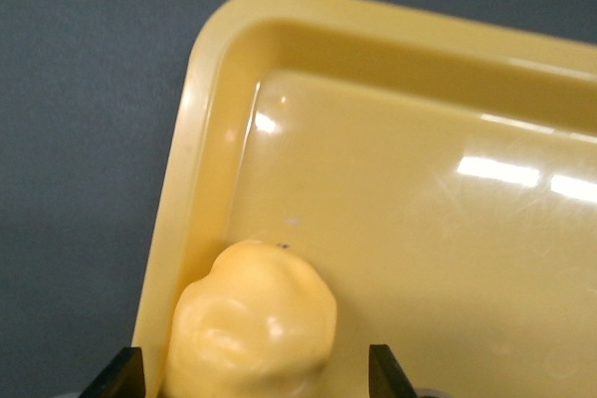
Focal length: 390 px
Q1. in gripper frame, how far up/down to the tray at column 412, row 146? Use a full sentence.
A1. The up/down offset of the tray at column 412, row 146 from the tool axis, in the gripper's own frame, is 98 mm up.

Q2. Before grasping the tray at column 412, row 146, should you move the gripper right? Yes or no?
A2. Yes.

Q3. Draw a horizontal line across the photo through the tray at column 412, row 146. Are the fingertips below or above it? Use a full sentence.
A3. In the photo, the fingertips are below the tray at column 412, row 146.

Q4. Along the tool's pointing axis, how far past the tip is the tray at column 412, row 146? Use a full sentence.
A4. Measured along the approach axis, the fingertips are short of the tray at column 412, row 146 by 29 mm.

